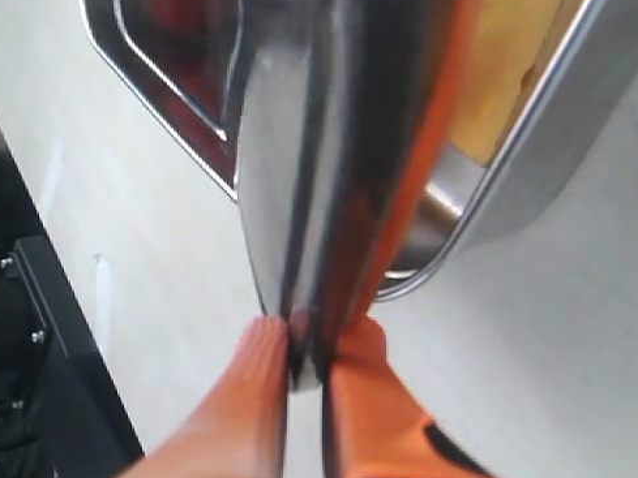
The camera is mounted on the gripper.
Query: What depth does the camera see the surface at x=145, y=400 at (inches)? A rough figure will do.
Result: 15
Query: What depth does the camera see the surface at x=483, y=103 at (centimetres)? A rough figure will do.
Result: 18
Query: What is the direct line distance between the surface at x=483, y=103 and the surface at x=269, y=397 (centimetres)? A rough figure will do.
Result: 12
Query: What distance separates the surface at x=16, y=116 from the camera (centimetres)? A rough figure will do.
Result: 53
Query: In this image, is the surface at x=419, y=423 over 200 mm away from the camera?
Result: Nope.
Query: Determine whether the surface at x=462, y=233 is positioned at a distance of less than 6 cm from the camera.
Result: Nope.
